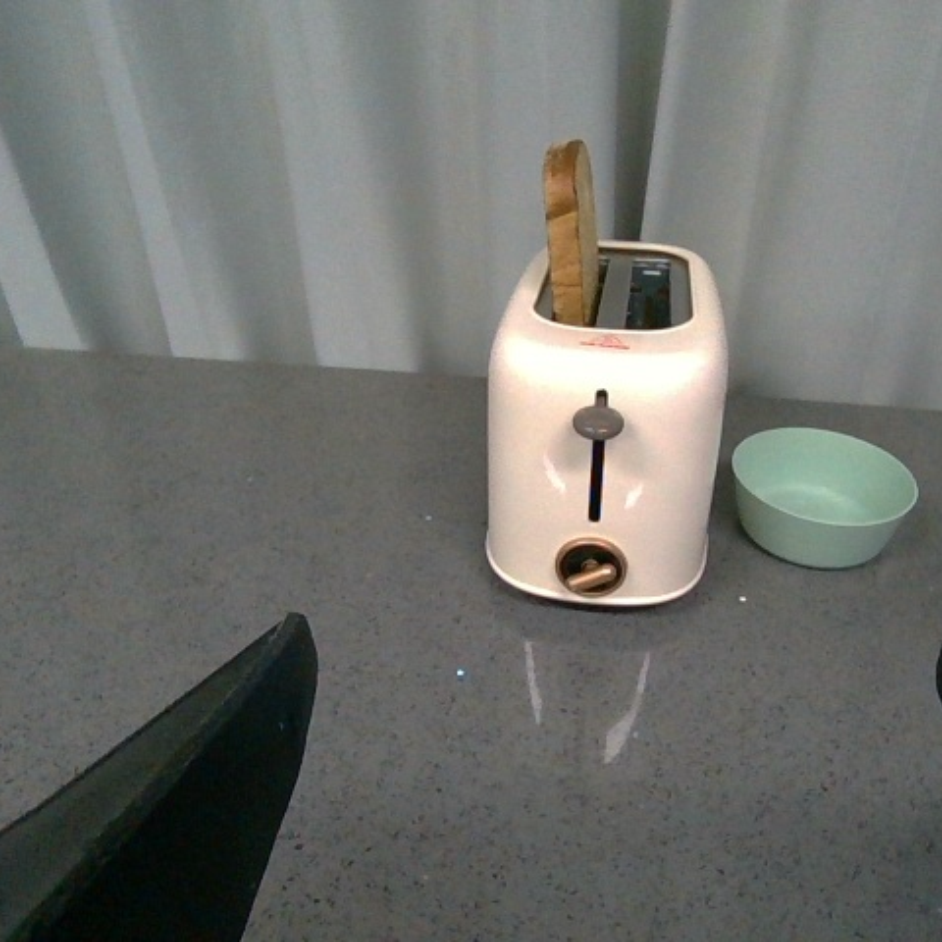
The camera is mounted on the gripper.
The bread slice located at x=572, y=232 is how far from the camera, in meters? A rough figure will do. About 0.41 m.
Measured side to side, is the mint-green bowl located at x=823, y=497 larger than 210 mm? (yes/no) no
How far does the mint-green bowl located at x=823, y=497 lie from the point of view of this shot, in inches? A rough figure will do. The mint-green bowl located at x=823, y=497 sits about 23 in away.
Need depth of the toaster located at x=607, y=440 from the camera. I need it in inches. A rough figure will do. The depth is 15 in.
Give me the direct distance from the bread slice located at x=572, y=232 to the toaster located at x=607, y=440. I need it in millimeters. They're about 117 mm apart.
